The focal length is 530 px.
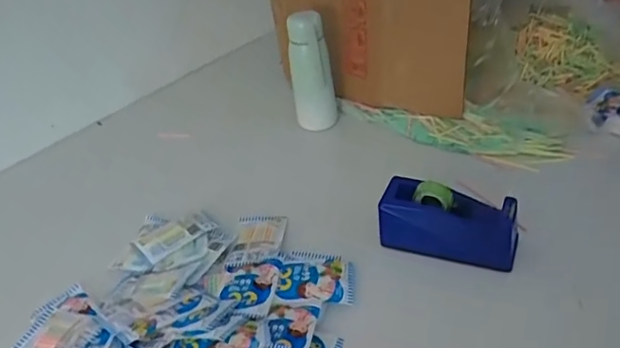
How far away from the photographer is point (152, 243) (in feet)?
2.18

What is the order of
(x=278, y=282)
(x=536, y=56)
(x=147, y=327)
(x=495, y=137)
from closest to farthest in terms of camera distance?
1. (x=147, y=327)
2. (x=278, y=282)
3. (x=495, y=137)
4. (x=536, y=56)

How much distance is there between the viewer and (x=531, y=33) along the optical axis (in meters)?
0.87

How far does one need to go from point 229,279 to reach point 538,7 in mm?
709

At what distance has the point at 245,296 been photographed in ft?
1.87

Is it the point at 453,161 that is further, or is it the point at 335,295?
the point at 453,161

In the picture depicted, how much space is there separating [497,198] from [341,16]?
37.6 centimetres

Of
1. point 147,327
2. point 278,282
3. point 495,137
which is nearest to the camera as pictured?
point 147,327

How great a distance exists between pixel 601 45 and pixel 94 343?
33.90 inches

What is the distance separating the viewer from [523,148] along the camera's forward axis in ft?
2.39

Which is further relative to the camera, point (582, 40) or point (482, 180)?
point (582, 40)

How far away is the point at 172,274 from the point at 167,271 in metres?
0.02

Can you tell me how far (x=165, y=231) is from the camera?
2.238 ft

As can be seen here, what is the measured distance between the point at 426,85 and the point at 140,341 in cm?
82.5

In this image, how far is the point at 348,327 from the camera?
0.64 metres

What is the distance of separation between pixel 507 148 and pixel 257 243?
36.6 cm

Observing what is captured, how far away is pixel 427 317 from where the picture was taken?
0.61m

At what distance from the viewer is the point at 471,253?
22.68 inches

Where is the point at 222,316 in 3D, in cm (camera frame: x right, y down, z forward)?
(-8.7, 14.3, 53.7)

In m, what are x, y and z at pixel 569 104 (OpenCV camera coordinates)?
(0.371, -0.099, 0.755)

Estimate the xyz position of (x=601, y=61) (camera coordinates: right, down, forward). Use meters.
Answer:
(0.478, -0.185, 0.863)

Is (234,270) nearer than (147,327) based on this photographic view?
No

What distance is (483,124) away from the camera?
29.43 inches
